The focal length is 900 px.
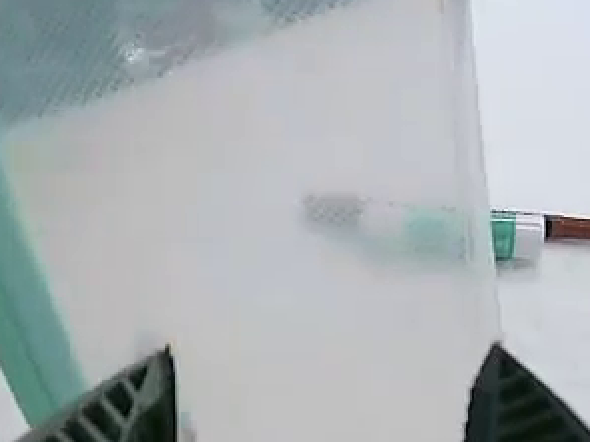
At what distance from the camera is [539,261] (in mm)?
381

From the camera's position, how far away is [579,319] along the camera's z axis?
1.159 feet

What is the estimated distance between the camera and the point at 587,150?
43.6 cm

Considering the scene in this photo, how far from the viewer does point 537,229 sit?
38.2cm

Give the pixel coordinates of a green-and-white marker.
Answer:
[471,231]

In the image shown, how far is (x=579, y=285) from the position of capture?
1.206 ft

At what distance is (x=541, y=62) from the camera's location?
0.503 metres

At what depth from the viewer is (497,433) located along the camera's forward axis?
0.114 metres

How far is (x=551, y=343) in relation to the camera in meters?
0.346

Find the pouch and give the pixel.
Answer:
[230, 186]

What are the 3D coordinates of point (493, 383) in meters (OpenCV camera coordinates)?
(0.027, 0.022, 0.125)
